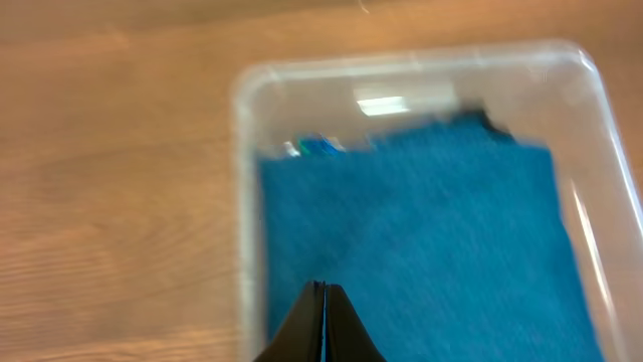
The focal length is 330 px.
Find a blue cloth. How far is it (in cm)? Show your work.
Pixel: (416, 221)
Opposite edges: (267, 254), (568, 238)
Size in pixels = √((568 − 267)² + (254 − 238)²) = 301 px
Real size ≈ 24.2 cm
Distance from the camera = focal length × real size ÷ size in pixels = 330 × 24.2 ÷ 301 = 26.5 cm
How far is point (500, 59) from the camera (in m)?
0.250
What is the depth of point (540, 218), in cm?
26.3
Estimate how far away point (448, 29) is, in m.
0.416
